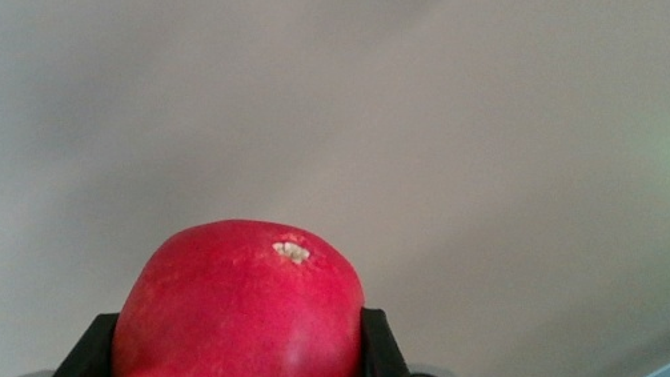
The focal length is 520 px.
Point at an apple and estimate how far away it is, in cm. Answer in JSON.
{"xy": [236, 364], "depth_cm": 10.9}
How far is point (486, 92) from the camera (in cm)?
33.9
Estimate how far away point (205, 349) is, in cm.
11.1
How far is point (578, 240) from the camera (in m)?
0.45
